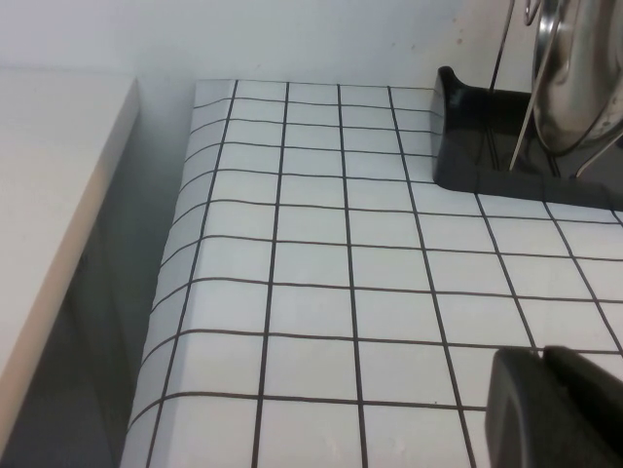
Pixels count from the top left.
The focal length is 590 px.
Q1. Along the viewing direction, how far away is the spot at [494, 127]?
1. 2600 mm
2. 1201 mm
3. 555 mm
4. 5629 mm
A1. 3. 555 mm

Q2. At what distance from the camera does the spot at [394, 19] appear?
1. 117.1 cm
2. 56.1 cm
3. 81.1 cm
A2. 2. 56.1 cm

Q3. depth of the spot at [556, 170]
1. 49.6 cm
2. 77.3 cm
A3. 1. 49.6 cm

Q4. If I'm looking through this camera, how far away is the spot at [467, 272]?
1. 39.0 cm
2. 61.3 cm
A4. 1. 39.0 cm

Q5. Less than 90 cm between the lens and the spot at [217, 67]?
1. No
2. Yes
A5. 2. Yes

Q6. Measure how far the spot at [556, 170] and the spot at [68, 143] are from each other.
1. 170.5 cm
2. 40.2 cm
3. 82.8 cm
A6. 2. 40.2 cm

